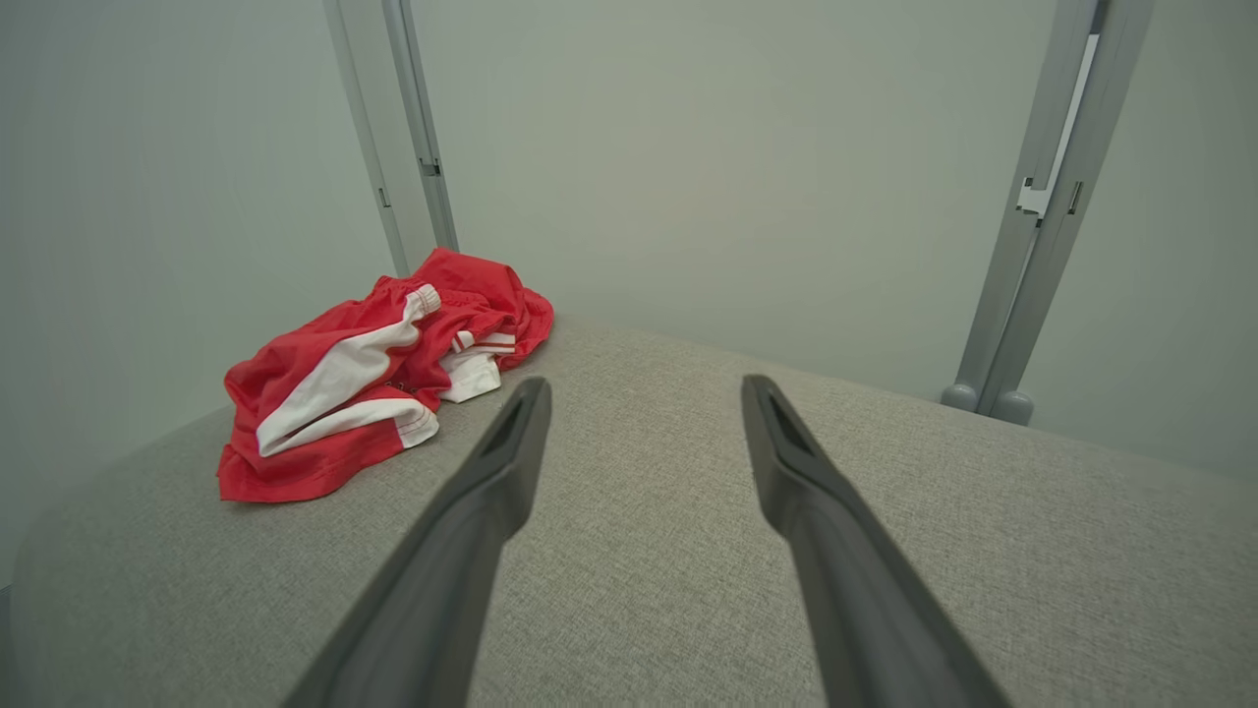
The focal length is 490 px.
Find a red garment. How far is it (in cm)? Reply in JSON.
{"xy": [334, 391], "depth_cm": 30.8}
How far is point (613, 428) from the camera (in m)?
0.334
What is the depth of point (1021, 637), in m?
0.194
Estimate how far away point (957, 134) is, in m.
0.492
